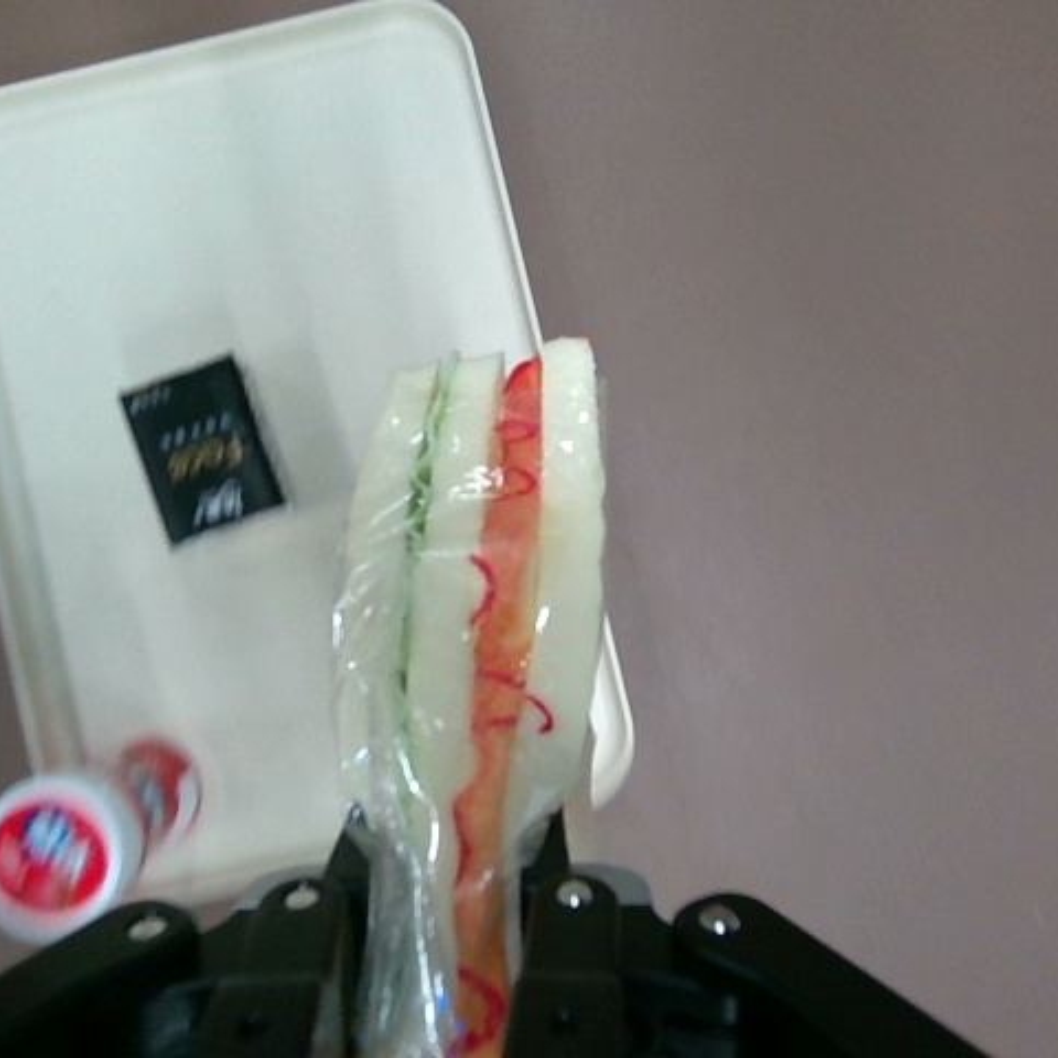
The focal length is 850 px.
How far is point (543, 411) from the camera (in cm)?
16.3
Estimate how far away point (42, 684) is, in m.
0.384
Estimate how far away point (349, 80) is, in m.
0.394
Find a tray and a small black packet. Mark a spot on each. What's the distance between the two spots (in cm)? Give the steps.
Tray: at (276, 197), depth ~ 39.3 cm
Small black packet: at (203, 452), depth ~ 36.1 cm
Difference across the image ~ 12.4 cm
Depth difference = 39.3 - 36.1 = 3.2 cm
Distance = sqrt(difference across the image**2 + depth difference**2) = sqrt(12.4**2 + 3.2**2) = 12.8 cm
